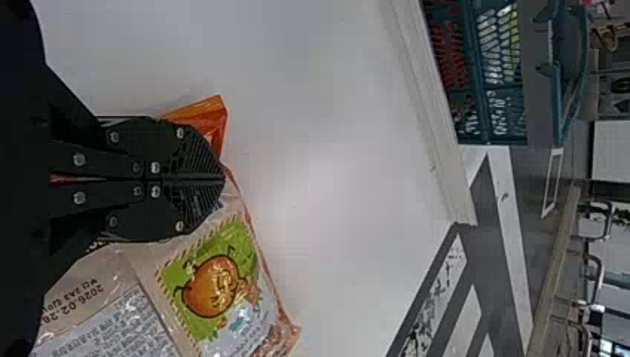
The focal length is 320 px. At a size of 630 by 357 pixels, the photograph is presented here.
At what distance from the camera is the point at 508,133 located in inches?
18.30

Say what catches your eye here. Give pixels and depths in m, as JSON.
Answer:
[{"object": "bag", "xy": [245, 296], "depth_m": 0.261}]

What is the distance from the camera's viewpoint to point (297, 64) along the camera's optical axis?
30.5 centimetres

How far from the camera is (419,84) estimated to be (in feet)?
1.43

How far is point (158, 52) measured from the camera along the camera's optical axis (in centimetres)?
21.8

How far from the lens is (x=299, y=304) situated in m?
0.33

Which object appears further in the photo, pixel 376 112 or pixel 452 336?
pixel 452 336

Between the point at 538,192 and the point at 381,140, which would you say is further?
the point at 538,192

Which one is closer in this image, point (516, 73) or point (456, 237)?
point (516, 73)

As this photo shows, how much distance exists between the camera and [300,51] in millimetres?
306

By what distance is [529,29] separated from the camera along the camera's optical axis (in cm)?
36.2

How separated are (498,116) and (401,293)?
0.966 ft

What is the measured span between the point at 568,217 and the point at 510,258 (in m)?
3.79

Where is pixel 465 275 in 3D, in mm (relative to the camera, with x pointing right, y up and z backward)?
(1286, -872, -2835)

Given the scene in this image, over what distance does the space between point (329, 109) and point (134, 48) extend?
7.32 inches

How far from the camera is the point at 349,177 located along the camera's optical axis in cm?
37.5

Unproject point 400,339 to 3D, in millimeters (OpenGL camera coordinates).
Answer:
(523, -1059, -2088)

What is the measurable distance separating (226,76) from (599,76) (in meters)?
9.45
